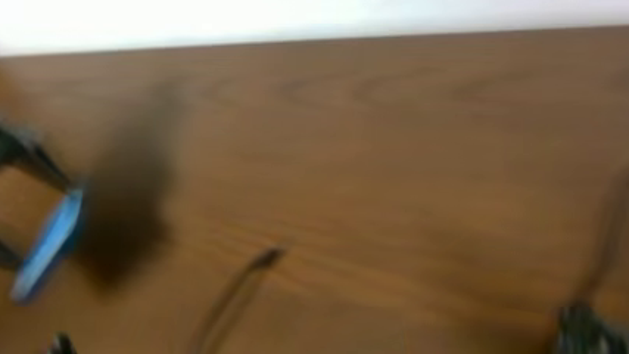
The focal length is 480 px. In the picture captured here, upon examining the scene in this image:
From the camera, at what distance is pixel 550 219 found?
0.35 m

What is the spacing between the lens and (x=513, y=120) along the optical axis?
42.6cm

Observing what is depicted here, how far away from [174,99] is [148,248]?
0.23 meters

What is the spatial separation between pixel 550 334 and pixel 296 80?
374mm

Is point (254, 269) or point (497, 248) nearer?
point (497, 248)

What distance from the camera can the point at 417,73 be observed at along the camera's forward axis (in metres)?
0.51

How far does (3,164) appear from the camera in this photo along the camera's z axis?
35.7 cm

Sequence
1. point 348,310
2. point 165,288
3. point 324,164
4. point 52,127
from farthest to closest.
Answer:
point 52,127 > point 324,164 > point 165,288 > point 348,310

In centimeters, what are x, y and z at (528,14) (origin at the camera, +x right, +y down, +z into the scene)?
(22.4, -17.1, 51.2)

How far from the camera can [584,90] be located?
428mm

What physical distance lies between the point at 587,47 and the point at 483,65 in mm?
94

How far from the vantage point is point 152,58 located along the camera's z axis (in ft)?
2.29

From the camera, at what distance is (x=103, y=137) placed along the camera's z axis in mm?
583

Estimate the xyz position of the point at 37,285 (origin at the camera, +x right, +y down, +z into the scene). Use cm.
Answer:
(-24.7, 9.7, 41.4)

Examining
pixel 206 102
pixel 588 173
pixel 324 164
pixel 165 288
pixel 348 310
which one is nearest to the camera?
pixel 348 310

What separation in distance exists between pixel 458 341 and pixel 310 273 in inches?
4.71

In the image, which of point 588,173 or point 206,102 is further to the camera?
point 206,102

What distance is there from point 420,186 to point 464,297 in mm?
107

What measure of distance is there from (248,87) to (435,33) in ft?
0.75

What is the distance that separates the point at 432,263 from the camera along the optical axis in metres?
0.35

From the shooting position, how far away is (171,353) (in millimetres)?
352

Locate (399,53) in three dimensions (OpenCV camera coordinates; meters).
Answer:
(0.095, -0.137, 0.540)

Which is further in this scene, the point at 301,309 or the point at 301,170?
the point at 301,170
